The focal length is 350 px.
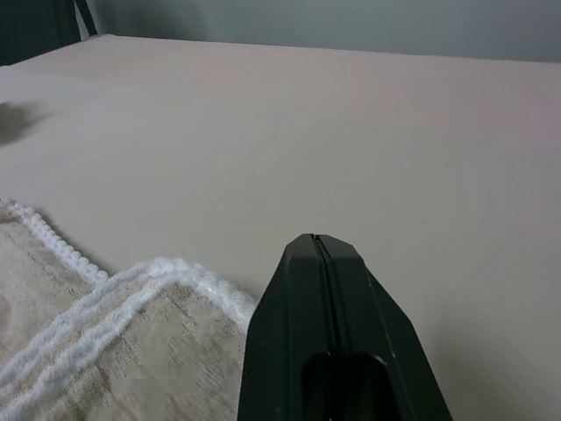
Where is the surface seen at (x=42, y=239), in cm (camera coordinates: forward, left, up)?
(20.7, 14.1, -1.7)

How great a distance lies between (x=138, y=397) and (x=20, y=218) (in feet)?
0.60

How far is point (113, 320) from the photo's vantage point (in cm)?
12.7

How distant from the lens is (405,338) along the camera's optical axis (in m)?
0.06

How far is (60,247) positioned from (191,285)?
109 millimetres

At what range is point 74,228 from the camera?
0.717ft

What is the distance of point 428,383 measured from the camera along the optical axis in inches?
2.19

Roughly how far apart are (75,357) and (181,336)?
37 millimetres

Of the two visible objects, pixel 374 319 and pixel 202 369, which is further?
pixel 202 369

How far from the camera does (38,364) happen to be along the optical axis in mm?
118

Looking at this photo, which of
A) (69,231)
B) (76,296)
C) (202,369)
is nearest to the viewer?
(202,369)

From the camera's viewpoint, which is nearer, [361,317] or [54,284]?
[361,317]

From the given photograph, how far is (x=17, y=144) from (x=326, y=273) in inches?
15.85

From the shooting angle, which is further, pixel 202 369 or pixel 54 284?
pixel 54 284

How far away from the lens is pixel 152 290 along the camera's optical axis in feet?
0.45

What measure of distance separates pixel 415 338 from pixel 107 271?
0.522 feet

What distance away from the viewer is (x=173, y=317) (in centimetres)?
12.5

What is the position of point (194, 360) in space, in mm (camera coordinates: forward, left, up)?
(113, 27, -49)

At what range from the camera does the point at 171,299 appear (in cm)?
13.2

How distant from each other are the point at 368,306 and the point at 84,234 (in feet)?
0.66

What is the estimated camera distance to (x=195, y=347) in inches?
4.57

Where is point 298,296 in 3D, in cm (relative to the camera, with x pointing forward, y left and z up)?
(6.5, -0.4, -1.6)

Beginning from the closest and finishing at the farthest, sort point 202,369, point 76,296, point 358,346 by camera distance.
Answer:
point 358,346, point 202,369, point 76,296
